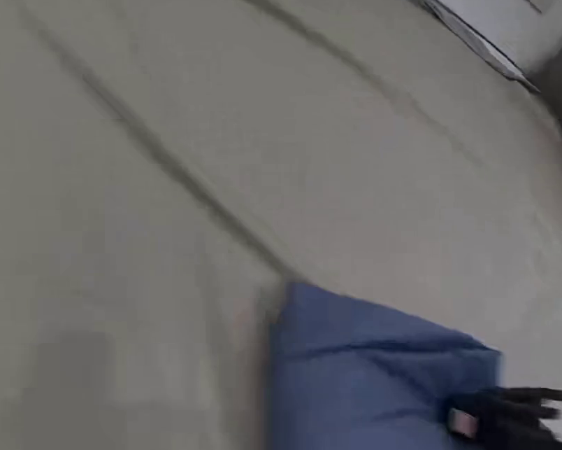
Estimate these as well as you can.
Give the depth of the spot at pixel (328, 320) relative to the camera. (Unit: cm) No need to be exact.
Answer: 27 centimeters
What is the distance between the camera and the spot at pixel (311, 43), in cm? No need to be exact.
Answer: 51 centimeters
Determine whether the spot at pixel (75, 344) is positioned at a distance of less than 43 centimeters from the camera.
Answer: yes
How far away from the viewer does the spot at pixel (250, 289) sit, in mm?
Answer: 280 millimeters
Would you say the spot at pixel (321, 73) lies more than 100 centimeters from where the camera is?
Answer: no
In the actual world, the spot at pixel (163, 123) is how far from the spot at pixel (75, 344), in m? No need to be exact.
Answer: 0.19 meters
